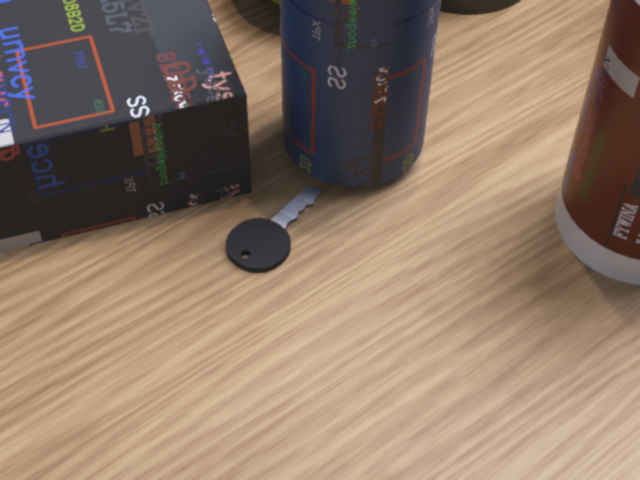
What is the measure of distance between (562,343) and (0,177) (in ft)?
0.718

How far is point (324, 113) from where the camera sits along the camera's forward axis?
42.9 cm

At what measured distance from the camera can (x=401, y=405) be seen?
399mm

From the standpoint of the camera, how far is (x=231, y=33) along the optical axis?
52.7 cm

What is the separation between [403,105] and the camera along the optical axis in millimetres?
429

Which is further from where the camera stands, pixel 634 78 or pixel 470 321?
pixel 470 321

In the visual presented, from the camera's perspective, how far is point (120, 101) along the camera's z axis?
0.414 m

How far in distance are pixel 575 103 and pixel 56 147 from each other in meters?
0.233

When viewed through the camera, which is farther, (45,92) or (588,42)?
(588,42)

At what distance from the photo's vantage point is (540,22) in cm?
53.5

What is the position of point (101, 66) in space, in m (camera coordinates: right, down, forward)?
(-0.084, -0.067, 0.426)

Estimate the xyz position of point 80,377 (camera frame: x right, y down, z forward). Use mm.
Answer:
(-88, 50, 405)

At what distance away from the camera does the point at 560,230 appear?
1.475ft

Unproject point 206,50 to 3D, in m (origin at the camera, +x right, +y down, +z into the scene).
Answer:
(-0.044, -0.074, 0.433)

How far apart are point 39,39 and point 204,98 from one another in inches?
2.94

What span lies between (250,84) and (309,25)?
0.108m

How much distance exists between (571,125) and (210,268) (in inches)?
6.89

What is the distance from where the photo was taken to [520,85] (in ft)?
1.662

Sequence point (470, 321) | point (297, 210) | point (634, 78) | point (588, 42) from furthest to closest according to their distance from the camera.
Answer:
point (588, 42)
point (297, 210)
point (470, 321)
point (634, 78)

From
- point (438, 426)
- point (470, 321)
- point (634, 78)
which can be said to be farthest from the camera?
point (470, 321)

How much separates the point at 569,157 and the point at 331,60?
0.337 ft

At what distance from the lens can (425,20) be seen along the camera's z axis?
40.3cm
